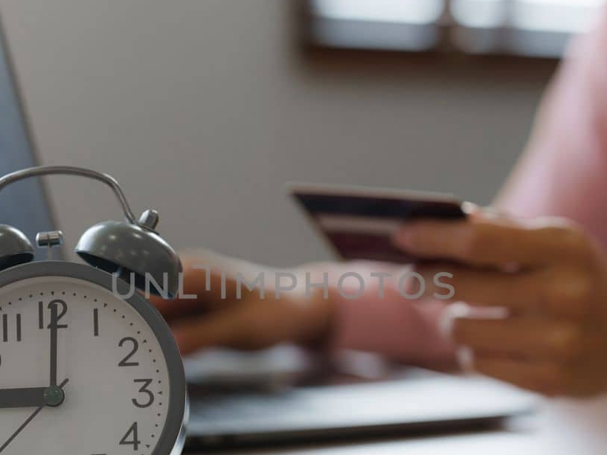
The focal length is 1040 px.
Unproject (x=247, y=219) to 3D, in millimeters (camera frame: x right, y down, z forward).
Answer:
(-111, -15, 2052)

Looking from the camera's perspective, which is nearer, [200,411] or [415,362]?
[200,411]

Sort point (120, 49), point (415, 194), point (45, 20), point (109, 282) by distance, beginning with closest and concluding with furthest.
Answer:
point (109, 282)
point (415, 194)
point (45, 20)
point (120, 49)

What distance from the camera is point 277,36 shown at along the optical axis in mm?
2156

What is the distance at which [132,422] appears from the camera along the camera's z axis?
0.44 m

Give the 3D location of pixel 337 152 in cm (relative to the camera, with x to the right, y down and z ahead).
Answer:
(7, -16, 222)

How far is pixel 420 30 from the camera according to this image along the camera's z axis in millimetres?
2322

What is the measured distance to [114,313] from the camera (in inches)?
17.5

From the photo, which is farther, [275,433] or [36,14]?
[36,14]

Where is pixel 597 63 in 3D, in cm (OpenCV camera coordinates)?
(38, -21, 137)

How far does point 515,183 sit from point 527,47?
1073mm

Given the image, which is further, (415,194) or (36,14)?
(36,14)

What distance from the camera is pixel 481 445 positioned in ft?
2.29

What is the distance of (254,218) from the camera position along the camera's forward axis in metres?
2.07

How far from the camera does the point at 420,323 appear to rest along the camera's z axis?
1.17 m

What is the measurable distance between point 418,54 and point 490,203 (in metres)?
0.37

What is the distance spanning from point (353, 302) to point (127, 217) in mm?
725

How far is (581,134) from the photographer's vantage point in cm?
136

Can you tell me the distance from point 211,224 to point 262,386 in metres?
1.08

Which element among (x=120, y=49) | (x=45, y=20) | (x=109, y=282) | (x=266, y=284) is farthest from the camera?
(x=120, y=49)

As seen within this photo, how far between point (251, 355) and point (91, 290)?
63 centimetres

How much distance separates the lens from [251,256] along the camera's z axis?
80.5 inches

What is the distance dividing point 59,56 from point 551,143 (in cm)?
66
